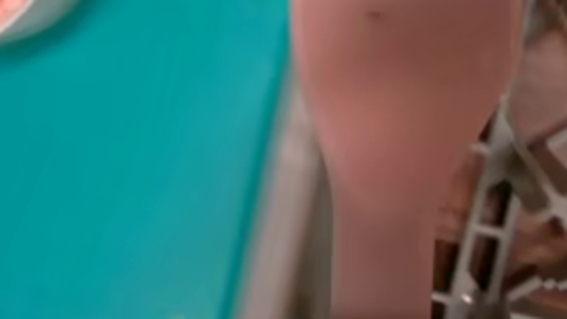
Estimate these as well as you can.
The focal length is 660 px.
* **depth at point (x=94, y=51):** 258 mm
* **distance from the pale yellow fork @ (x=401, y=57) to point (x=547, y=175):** 146 mm
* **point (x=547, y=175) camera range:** 210 mm
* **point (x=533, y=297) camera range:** 217 mm
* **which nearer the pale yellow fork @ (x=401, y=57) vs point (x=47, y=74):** the pale yellow fork @ (x=401, y=57)
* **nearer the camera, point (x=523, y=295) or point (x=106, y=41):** point (x=523, y=295)
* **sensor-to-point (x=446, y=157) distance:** 87 mm
